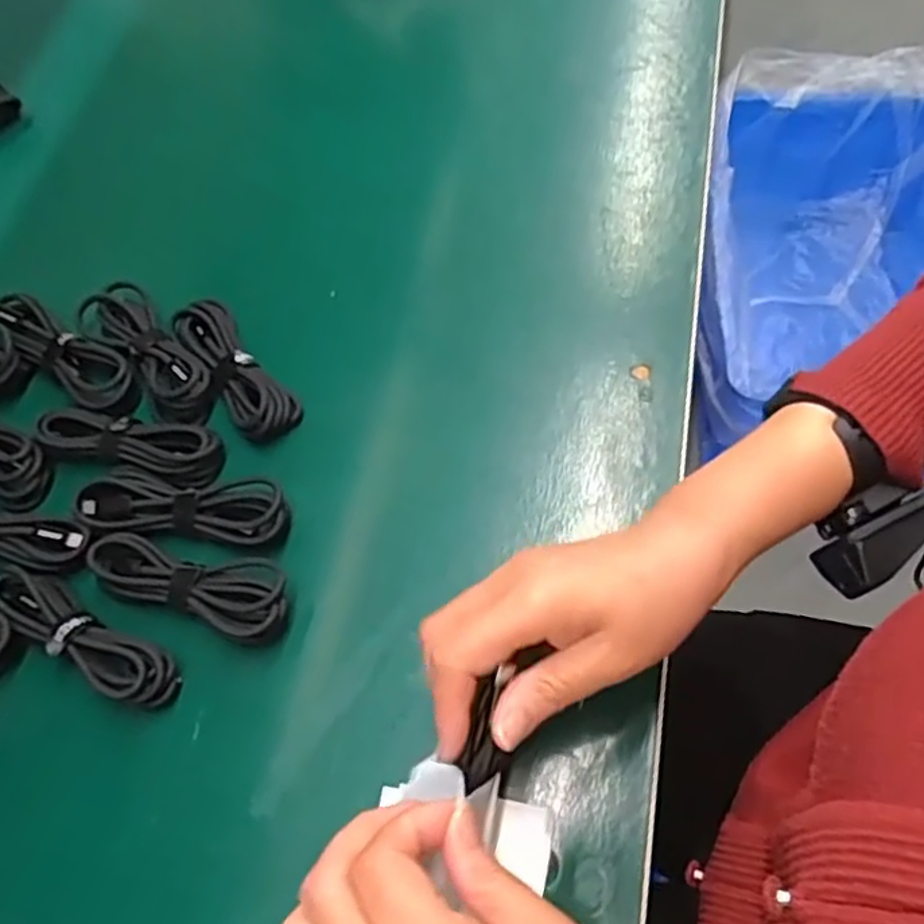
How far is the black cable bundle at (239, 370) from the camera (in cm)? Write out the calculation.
Edges: (183, 307), (285, 436)
True size: about 9.6 cm
Size in pixels = sqrt((285 - 183)^2 + (436 - 307)^2) = 164 px
Focal length: about 800 px
Depth = focal length * true size / size in pixels = 800 * 9.6 / 164 = 46.8 cm
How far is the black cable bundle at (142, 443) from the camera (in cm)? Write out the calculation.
Edges: (36, 435), (225, 462)
True size: about 10.6 cm
Size in pixels = sqrt((225 - 36)^2 + (462 - 435)^2) = 191 px
Depth = focal length * true size / size in pixels = 800 * 10.6 / 191 = 44.4 cm
